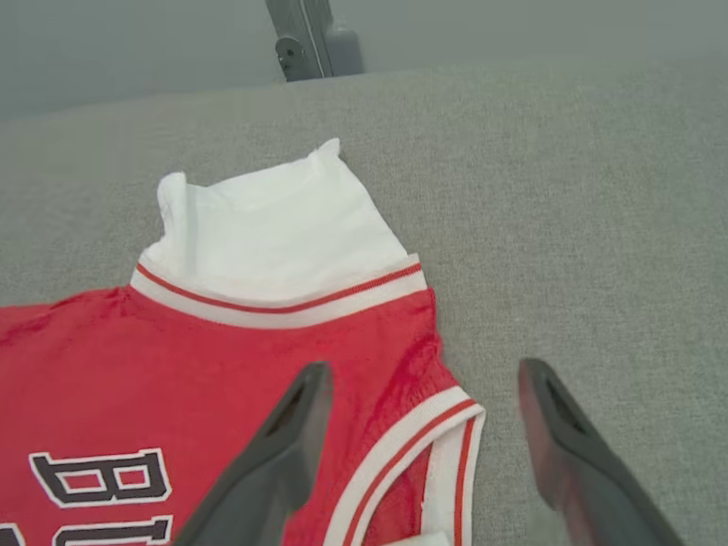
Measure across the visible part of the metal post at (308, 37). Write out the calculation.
Actual span ≈ 10.0 cm
Endpoints: (276, 41), (355, 32)
Span in pixels = sqrt((355 - 276)^2 + (41 - 32)^2) = 80 px
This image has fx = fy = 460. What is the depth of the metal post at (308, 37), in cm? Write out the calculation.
Depth = focal length * actual span / span in pixels = 460 * 10.0 / 80 = 57.5 cm
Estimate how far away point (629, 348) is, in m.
0.23
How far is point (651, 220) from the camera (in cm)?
26.2
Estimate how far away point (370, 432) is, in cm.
20.9
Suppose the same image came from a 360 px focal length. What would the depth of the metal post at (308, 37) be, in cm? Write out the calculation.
Depth = focal length * actual span / span in pixels = 360 * 10.0 / 80 = 45.0 cm
